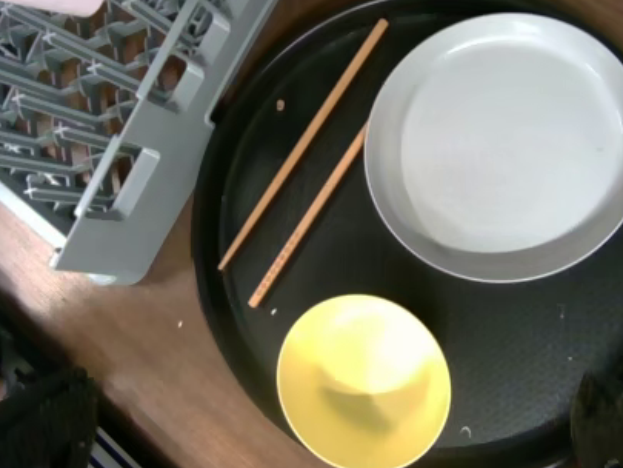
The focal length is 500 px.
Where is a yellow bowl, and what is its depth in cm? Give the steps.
Position in the image: (363, 382)
Endpoints: (277, 384), (449, 384)
Apparent span = 449 - 277 = 172 px
Real span ≈ 11.8 cm
Distance from the camera = focal length · real span / apparent span = 500 · 11.8 / 172 = 34.3 cm
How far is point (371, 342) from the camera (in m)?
0.38
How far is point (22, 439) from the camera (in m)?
0.07
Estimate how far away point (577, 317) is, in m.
0.34
